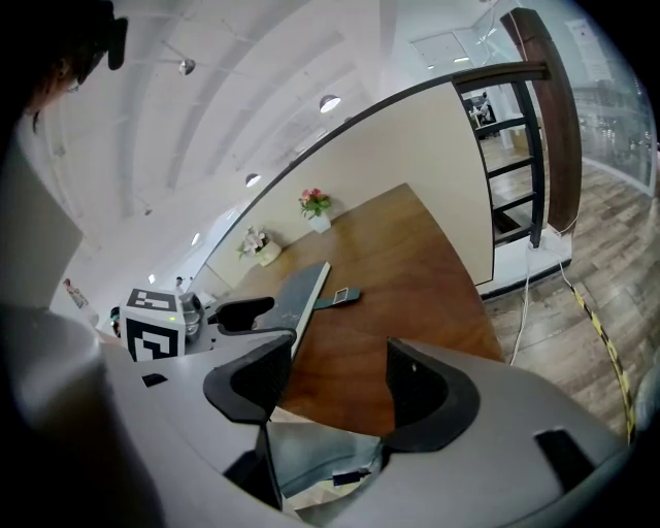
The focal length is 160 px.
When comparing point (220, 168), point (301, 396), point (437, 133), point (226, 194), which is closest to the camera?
point (301, 396)

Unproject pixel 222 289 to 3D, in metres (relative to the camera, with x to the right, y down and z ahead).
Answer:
(-1.128, 0.271, 1.304)

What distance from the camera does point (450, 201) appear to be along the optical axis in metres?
0.471

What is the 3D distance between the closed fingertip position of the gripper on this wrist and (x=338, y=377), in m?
0.075

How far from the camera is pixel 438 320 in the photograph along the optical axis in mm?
127

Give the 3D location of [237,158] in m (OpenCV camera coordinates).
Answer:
(-3.004, -3.097, 3.689)

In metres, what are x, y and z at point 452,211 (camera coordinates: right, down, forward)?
(0.425, -0.185, 0.490)

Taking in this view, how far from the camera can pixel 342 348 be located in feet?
0.543

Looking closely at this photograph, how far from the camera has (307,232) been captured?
695 mm

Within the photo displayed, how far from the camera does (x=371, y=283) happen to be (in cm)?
22.1

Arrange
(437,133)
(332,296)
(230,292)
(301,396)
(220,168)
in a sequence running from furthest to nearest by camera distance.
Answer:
1. (220,168)
2. (230,292)
3. (437,133)
4. (332,296)
5. (301,396)

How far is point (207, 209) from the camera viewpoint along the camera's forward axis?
3.660m

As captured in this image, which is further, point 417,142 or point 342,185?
point 342,185

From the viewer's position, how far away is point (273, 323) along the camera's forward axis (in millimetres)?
270

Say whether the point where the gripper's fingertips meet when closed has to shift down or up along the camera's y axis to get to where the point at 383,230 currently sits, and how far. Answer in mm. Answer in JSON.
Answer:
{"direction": "up", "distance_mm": 119}

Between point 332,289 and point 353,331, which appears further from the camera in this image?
point 332,289

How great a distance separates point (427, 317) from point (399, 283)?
0.061 meters

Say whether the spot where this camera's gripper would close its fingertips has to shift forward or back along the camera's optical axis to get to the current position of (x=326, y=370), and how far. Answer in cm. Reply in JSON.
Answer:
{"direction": "forward", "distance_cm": 4.7}

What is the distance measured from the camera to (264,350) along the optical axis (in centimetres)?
6.8

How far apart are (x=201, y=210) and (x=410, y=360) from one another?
17.927 ft

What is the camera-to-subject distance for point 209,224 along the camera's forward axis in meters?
3.774

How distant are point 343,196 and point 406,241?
1.279ft

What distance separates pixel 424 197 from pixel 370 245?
363 millimetres

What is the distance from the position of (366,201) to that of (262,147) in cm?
559.9

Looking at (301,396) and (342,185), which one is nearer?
(301,396)

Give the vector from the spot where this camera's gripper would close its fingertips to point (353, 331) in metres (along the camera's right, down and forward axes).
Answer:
(0.025, 0.031, 0.070)

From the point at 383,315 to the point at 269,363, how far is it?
5.34 inches
